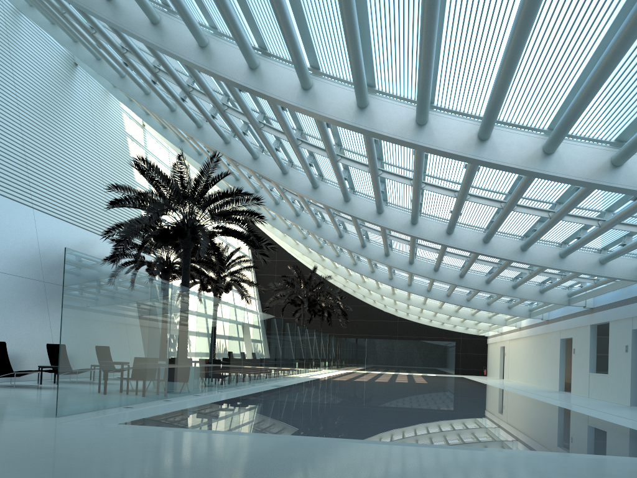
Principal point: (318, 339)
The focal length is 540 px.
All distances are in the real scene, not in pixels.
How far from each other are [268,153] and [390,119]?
7.71 meters

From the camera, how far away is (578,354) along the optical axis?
68.1ft

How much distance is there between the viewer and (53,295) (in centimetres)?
1842

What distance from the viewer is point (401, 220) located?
47.2 ft

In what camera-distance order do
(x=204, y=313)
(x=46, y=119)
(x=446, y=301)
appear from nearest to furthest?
(x=204, y=313), (x=46, y=119), (x=446, y=301)

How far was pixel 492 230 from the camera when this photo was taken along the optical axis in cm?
1277

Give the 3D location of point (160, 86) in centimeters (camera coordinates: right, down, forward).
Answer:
(-449, -719, 1538)

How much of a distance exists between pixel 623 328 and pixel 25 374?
1732cm

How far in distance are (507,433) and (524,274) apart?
422 inches

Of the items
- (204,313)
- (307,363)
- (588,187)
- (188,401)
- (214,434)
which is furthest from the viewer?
(307,363)

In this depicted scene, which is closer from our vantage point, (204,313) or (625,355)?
(204,313)

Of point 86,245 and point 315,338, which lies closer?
point 86,245

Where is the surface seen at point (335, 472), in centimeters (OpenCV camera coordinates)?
(17, 128, 525)

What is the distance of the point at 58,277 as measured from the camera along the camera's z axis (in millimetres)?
18888

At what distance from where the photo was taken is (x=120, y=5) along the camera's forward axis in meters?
9.12

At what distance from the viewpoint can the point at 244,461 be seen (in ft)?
18.3

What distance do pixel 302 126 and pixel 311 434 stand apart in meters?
6.93

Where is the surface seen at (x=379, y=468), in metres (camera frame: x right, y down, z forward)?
(0.61, 1.30, 5.48)

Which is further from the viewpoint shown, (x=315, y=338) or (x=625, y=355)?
(x=315, y=338)

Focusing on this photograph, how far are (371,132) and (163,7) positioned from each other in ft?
13.8

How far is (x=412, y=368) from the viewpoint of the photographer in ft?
142

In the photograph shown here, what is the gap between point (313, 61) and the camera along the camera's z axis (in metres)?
8.43

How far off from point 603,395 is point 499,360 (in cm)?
2008
